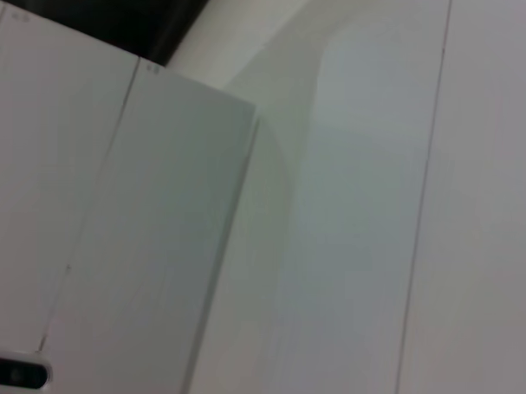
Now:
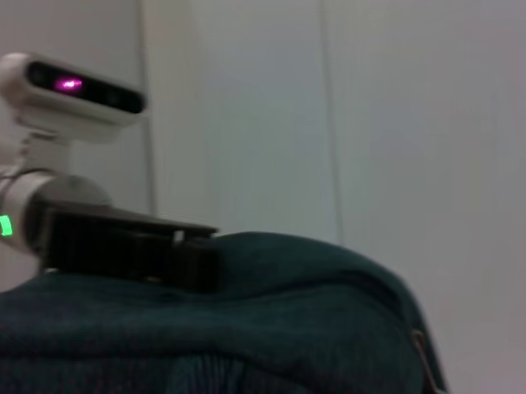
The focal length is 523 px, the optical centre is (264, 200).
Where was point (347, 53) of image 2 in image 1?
[426, 290]
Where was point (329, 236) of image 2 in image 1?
out of view
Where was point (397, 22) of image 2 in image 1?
[484, 280]
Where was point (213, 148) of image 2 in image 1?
[266, 331]
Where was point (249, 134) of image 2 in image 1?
[306, 332]
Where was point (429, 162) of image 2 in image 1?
out of view
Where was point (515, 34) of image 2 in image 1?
out of view
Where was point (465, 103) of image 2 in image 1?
out of view
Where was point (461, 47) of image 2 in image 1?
out of view
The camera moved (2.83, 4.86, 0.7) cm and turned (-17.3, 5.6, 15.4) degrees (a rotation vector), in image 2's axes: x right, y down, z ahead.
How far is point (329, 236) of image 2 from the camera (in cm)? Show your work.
Match in image 1: out of view, so can't triangulate
Depth by eye ≈ 72.1 cm
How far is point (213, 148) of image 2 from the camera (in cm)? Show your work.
Match in image 1: (266, 331)
Lens distortion: small
With the camera's turn undone = (266, 331) rotated by (17.3, -5.6, -15.4) degrees = (229, 174)
Parallax in y = 174 - 148 = 26 px
Pixels from centre = 174 - 200 = -26 px
Depth = (focal length × move down - pixels from centre × move ahead) / parallax = (523 × 4.86 - (-26) × 0.7) / 26 = (2541.78 - (-18.2)) / 26 = 2559.98 / 26 = 98.5 cm
